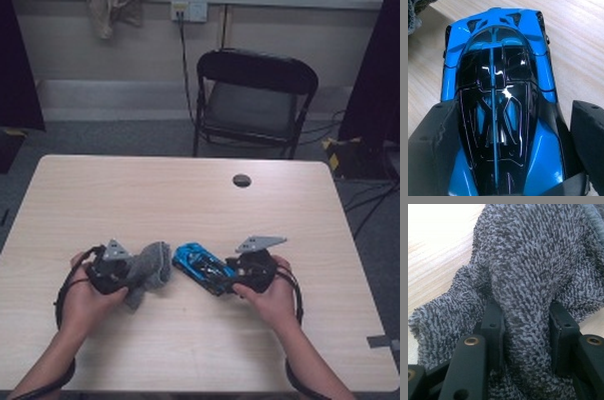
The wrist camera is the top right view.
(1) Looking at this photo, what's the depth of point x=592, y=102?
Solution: It's roughly 5.5 inches from the lens.
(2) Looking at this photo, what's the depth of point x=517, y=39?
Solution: It's roughly 5.5 inches from the lens.
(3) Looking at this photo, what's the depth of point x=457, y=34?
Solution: It's roughly 6.0 inches from the lens.
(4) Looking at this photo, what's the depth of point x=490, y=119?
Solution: It's roughly 4.1 inches from the lens.
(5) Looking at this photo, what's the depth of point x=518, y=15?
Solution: It's roughly 6.2 inches from the lens.
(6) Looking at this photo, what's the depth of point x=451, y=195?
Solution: It's roughly 3.0 inches from the lens.
